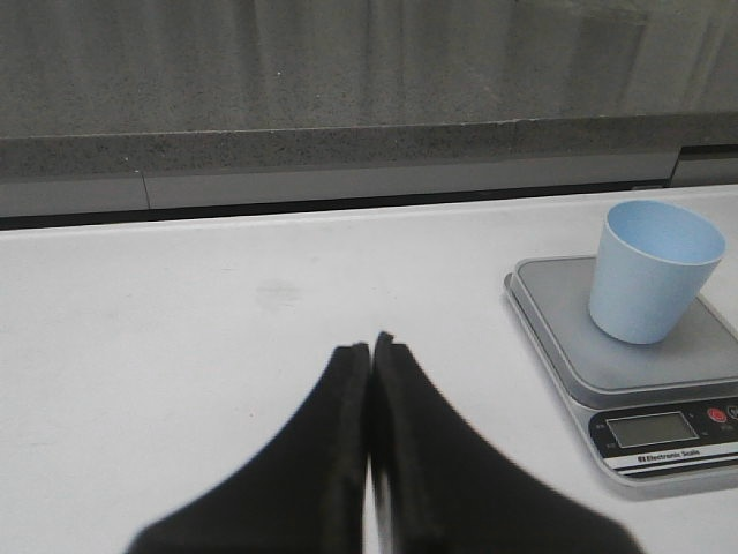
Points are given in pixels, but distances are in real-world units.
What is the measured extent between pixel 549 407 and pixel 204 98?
0.445 m

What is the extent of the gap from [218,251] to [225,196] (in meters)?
0.074

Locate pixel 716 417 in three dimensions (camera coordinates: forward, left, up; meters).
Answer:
(0.377, -0.229, -0.110)

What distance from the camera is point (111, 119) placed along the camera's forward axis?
0.542m

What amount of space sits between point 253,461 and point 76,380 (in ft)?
1.288

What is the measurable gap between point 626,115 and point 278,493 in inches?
24.62

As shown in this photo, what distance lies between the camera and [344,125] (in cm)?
55.0

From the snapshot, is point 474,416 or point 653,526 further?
point 474,416

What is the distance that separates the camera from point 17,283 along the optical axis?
0.491 m

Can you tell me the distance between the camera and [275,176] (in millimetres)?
583

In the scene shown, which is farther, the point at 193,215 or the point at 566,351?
the point at 193,215

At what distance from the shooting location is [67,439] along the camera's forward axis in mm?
369

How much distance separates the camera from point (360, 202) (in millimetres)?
622

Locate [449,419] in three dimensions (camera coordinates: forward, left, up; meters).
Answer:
(0.086, -0.012, -0.026)

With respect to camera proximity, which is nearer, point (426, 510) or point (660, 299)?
point (426, 510)

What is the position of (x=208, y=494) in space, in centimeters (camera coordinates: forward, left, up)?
(6.5, 1.8, -2.8)

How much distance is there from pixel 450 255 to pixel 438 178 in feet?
0.378

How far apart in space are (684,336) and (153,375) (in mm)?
387

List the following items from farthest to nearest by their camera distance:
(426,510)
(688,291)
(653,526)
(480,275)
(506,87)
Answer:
(506,87)
(480,275)
(688,291)
(653,526)
(426,510)

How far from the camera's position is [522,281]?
18.25 inches

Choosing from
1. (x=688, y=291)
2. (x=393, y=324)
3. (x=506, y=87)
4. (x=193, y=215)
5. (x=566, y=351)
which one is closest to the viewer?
(x=688, y=291)

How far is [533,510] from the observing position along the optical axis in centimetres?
6.2

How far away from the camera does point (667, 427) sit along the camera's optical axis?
36.9 centimetres
